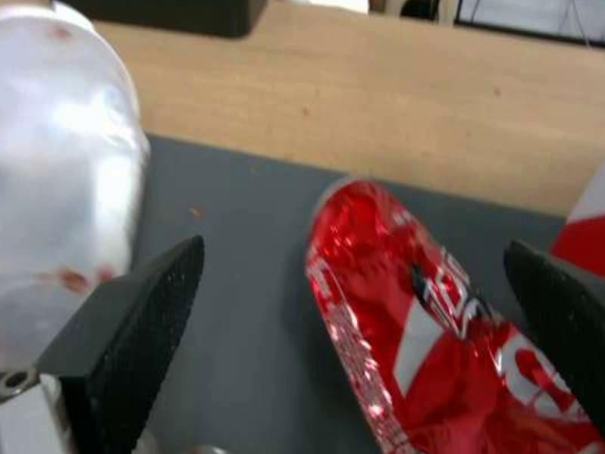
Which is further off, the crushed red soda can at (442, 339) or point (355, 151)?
point (355, 151)
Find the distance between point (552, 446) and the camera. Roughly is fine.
It's roughly 12 cm from the lens.
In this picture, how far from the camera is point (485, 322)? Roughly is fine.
Roughly 17 cm from the viewpoint.
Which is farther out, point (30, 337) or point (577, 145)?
The farther one is point (577, 145).
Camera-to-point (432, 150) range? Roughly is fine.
Estimated at 29 cm.
